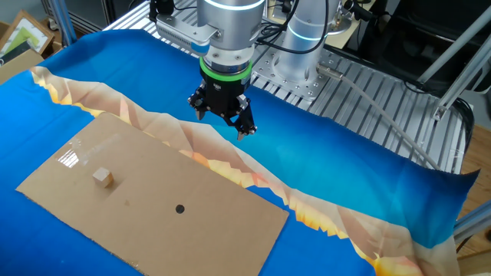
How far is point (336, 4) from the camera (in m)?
0.95
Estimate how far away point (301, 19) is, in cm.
98.0
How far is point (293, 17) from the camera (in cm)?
100.6
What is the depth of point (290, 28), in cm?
103.8
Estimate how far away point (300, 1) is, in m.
0.96
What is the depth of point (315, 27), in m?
0.98
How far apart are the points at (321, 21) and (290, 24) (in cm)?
10.6
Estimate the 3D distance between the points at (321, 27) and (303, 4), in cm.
8.7
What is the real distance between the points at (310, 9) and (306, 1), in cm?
2.4
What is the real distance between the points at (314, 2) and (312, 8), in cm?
1.7
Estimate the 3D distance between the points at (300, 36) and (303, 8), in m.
0.09
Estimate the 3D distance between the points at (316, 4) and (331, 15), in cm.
6.2
